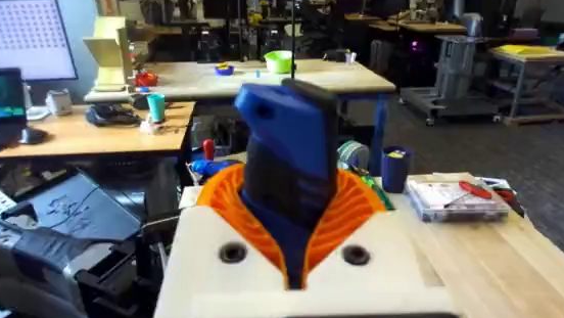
Prompt: I want to know how far the surface at 530,160 is from the surface at 432,7. (Unit: feet) Format: JSON
Response: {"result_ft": 8.1}

Prompt: Is the surface at 432,7 less than 9 feet away from where the picture was taken? Format: JSON
Response: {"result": false}

Prompt: Which one is closer up, the surface at 1,169 or the surface at 530,160? Format: JSON
Response: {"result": "surface at 1,169"}

Prompt: Compute the depth of the surface at 136,107 in camera coordinates. (Unit: feet) Format: JSON
Response: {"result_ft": 6.2}

